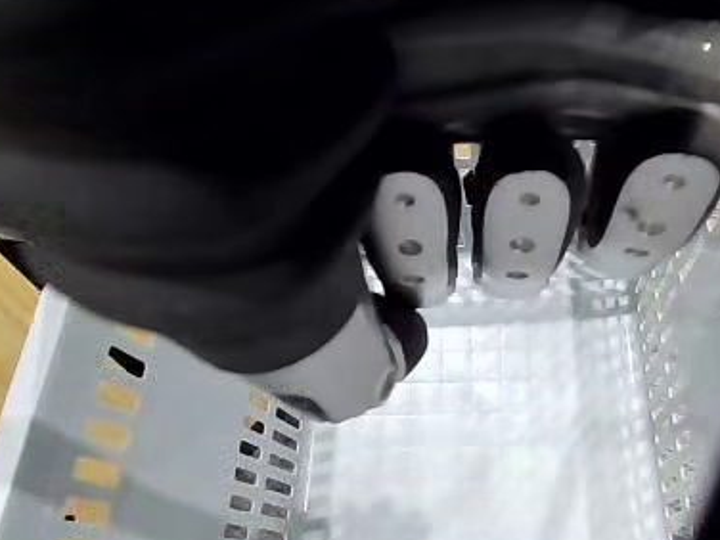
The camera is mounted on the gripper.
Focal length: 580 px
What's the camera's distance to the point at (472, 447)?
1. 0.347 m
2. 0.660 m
1. 0.347 m
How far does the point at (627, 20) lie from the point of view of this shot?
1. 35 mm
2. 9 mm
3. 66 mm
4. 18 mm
3. 66 mm
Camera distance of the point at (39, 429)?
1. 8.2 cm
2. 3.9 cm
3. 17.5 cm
3. 17.5 cm
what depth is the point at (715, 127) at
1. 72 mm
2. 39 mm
1. 72 mm
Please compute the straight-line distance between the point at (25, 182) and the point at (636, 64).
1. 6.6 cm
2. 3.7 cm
1. 6.6 cm
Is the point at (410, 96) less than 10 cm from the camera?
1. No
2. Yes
2. Yes
